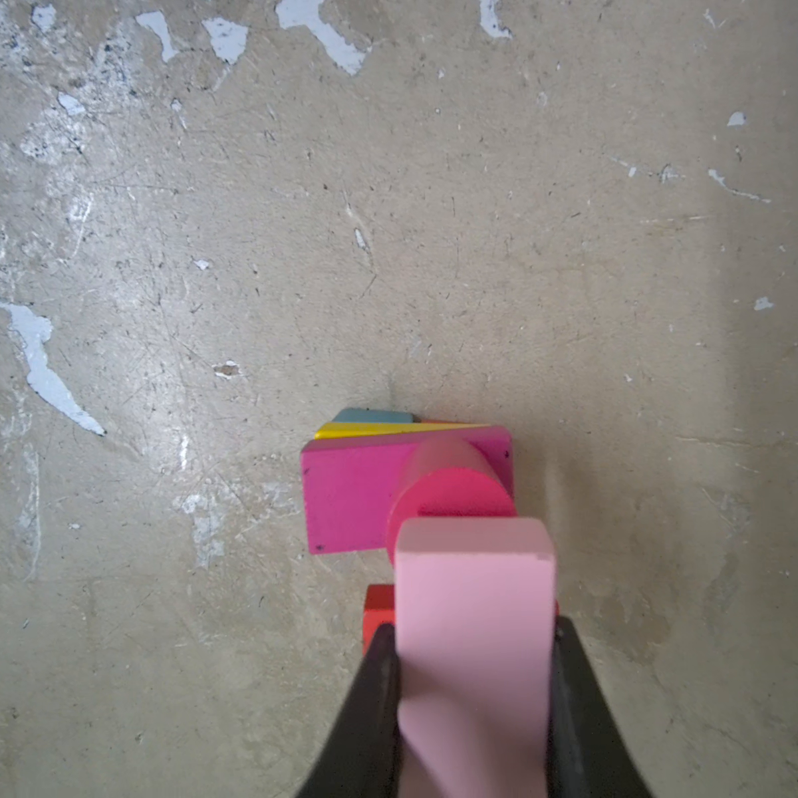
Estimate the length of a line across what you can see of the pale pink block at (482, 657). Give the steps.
Physical size ≈ 2.8 cm
Edge pixels: (399, 657), (550, 657)
Size in pixels = 550 - 399 = 151 px
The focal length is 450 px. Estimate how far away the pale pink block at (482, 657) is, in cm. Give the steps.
Distance = focal length · physical size / size in pixels = 450 · 2.8 / 151 = 8.3 cm
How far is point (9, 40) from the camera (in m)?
0.155
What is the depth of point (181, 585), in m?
0.185
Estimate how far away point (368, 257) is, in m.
0.176
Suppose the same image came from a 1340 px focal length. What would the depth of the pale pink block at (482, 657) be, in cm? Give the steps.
Distance = focal length · physical size / size in pixels = 1340 · 2.8 / 151 = 24.8 cm
